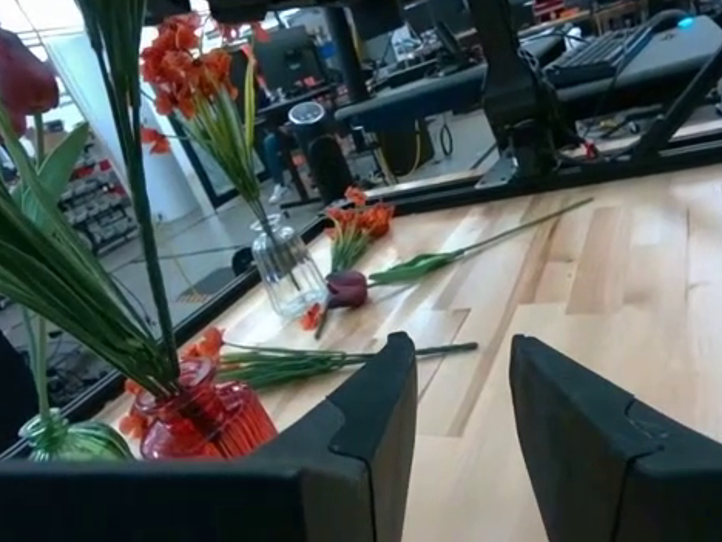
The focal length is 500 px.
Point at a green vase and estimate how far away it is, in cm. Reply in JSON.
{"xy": [84, 440], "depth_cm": 35.1}
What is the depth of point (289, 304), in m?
0.560
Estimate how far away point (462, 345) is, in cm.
40.4
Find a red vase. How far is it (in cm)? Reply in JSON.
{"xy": [210, 423], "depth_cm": 21.2}
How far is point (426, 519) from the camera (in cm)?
26.9
